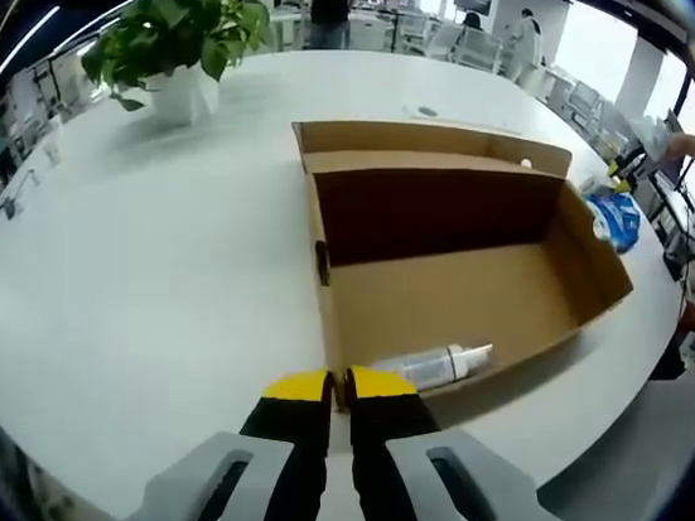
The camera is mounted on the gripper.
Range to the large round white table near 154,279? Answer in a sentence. From where the picture was taken, the large round white table near 154,279 is about 22.2 centimetres away.
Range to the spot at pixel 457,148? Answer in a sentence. From where the picture was taken, the spot at pixel 457,148 is about 34.5 centimetres away.
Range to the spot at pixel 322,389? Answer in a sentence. From where the picture was taken, the spot at pixel 322,389 is about 9.4 centimetres away.
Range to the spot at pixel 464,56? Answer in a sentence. From where the picture was taken, the spot at pixel 464,56 is about 213.4 centimetres away.
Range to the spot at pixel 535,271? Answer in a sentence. From where the picture was taken, the spot at pixel 535,271 is about 25.4 centimetres away.
